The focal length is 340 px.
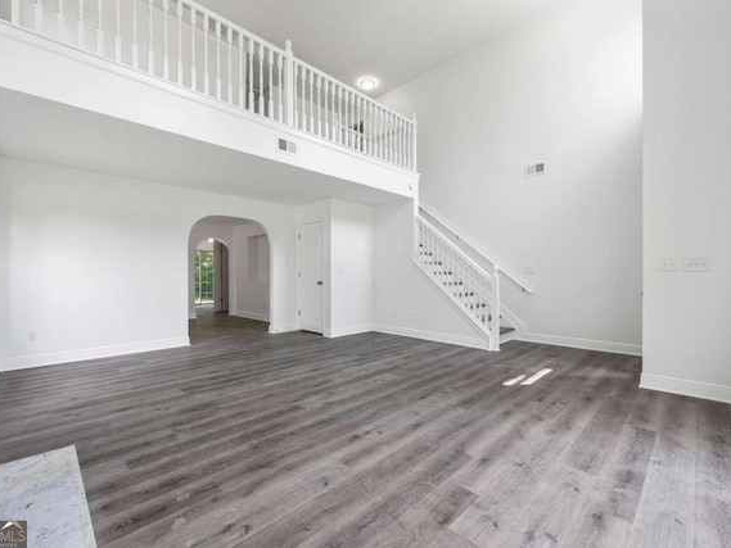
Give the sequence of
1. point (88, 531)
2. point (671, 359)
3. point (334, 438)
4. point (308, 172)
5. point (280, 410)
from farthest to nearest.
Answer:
point (308, 172) > point (671, 359) > point (280, 410) > point (334, 438) > point (88, 531)

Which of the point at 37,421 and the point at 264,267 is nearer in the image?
the point at 37,421

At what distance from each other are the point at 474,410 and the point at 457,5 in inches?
228

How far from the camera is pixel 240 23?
216 inches

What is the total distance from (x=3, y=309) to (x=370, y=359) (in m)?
4.27

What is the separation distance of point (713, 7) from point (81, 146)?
6179mm

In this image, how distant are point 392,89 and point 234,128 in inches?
208

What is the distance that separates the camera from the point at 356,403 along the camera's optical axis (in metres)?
2.92

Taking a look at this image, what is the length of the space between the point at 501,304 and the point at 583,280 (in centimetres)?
130

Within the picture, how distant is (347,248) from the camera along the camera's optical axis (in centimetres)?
625

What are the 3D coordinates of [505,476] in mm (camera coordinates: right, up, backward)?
(776, -1130, -1901)

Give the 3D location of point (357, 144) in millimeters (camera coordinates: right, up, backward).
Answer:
(-128, 2010, -5217)

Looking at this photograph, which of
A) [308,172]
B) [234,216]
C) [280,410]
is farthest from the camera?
[234,216]

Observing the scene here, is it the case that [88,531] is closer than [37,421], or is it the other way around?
[88,531]

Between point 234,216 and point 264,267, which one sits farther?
point 264,267

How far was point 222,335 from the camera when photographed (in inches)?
238

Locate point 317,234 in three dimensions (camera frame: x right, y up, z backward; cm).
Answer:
(-90, 75, -628)

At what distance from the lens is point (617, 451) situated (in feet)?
7.22

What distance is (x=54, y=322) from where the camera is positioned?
4008mm

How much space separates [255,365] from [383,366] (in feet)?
5.16

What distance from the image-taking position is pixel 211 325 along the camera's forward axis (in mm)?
7300

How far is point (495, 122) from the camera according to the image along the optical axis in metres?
6.10

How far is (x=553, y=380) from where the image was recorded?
364 centimetres
